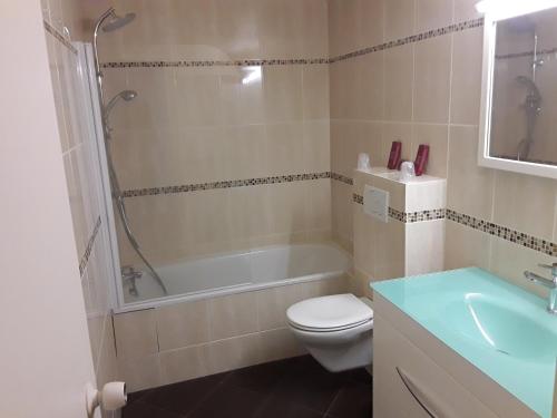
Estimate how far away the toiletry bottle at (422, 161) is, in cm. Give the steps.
Endpoints: (423, 143), (418, 176)
Actual size ≈ 15.4 cm
Size in pixels = √((423 - 418)² + (176 - 143)²) = 33 px
Focal length ≈ 460 px
Distance = focal length · actual size / size in pixels = 460 · 15.4 / 33 = 214.7 cm
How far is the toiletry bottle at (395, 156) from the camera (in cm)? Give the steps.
Endpoints: (398, 140), (392, 169)
Actual size ≈ 15.6 cm
Size in pixels = √((398 - 392)² + (169 - 140)²) = 30 px
Distance = focal length · actual size / size in pixels = 460 · 15.6 / 30 = 239.2 cm
